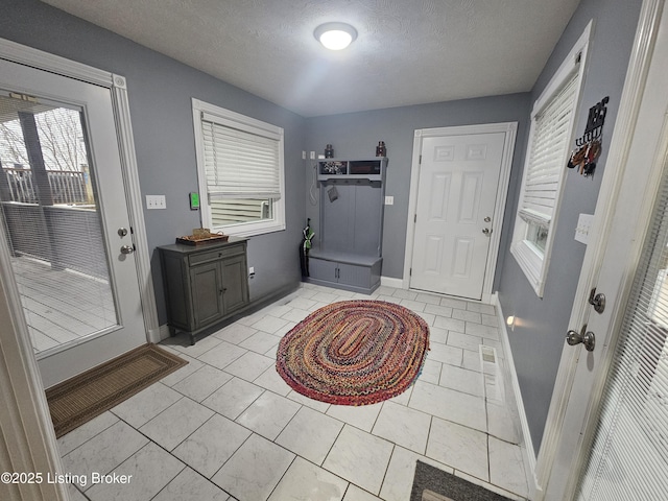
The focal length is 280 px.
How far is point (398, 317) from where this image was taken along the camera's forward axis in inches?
120

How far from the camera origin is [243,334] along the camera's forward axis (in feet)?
8.82

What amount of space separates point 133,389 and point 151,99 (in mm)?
2239

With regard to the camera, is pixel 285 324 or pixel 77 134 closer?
pixel 77 134

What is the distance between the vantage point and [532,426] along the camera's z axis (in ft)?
4.77

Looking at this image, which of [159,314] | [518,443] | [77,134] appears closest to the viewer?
[518,443]

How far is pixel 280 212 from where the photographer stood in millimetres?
3818

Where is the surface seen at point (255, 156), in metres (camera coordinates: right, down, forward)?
(-0.96, -1.15, 3.35)

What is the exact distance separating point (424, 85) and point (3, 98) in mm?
3181

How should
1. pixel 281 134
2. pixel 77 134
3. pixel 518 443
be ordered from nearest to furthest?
pixel 518 443 < pixel 77 134 < pixel 281 134

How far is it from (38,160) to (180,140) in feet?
3.24

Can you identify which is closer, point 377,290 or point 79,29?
point 79,29

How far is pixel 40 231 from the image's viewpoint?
1804mm

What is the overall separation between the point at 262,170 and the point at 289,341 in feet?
6.97

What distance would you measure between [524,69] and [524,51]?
36 cm

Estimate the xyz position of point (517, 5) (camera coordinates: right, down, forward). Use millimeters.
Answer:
(1079, -1442, 1622)

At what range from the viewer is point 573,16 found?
1.66m

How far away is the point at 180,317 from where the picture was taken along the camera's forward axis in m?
2.47

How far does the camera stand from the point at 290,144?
3861mm

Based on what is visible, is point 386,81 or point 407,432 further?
point 386,81

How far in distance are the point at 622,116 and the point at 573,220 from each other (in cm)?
54

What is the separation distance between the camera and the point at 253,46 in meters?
2.13

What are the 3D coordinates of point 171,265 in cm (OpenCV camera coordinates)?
(-142, 13, 240)
